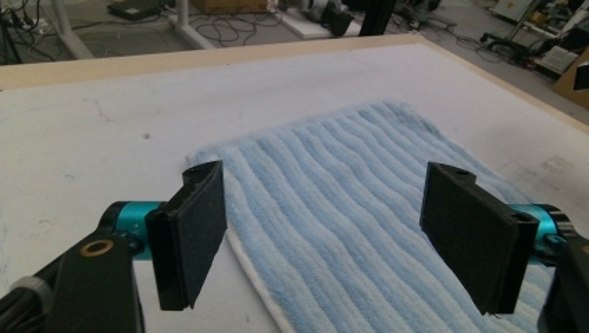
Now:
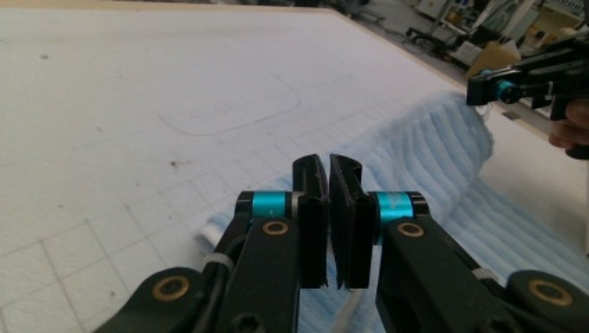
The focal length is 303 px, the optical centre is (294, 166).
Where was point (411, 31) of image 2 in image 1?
[487, 36]
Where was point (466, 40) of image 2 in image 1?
[556, 45]
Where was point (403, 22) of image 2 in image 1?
[477, 27]
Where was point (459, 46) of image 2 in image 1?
[546, 52]
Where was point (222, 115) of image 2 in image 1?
[326, 202]
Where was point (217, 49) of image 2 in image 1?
[309, 106]
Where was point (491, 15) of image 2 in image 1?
[588, 15]
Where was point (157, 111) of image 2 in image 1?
[258, 202]
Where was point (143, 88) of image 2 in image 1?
[241, 169]
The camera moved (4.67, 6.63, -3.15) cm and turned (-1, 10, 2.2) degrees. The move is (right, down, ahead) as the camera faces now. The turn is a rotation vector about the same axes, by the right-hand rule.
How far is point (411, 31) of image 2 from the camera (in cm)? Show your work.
In image 1: (487, 36)
Lens distortion: small
Corrected for the turn = (487, 36) rotated by (1, -10, -2.2) degrees = (416, 35)
Shift in x = 416 - 411 = 5 px, too small to triangulate
Depth ≈ 333.2 cm
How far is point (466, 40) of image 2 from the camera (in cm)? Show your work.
In image 1: (556, 45)
Lens distortion: small
Corrected for the turn = (556, 45) rotated by (1, -10, -2.2) degrees = (472, 46)
Shift in x = 472 - 466 = 6 px, too small to triangulate
Depth ≈ 301.6 cm
